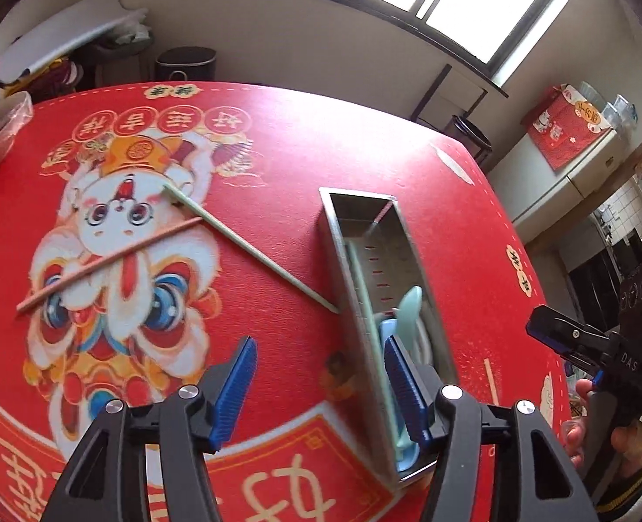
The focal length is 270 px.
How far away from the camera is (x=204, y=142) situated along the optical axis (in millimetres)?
303

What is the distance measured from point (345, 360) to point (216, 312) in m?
0.121

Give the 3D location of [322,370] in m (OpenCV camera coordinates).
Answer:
(0.001, 0.094, 0.219)

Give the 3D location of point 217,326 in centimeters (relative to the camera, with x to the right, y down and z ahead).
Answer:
(-8.6, 5.3, 20.7)

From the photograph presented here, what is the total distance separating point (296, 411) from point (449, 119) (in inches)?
67.81

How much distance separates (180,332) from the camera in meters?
0.193

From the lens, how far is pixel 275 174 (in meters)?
0.314

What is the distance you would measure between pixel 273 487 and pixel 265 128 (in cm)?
42.8

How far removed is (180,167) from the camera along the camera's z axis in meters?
0.272

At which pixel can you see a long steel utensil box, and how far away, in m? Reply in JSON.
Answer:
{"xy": [356, 251], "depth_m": 0.297}

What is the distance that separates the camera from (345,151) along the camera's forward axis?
391 mm

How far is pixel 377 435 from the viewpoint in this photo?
181 millimetres

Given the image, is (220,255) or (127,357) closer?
(127,357)

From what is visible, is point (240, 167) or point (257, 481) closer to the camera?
point (257, 481)

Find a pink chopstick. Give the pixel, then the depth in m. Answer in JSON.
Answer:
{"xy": [110, 264], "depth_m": 0.193}

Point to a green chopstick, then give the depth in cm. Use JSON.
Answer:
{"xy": [250, 248], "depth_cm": 25.0}

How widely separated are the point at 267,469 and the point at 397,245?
258 millimetres

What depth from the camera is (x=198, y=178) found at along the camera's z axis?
0.273 meters

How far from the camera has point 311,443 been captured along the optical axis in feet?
0.601

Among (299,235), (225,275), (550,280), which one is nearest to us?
(225,275)
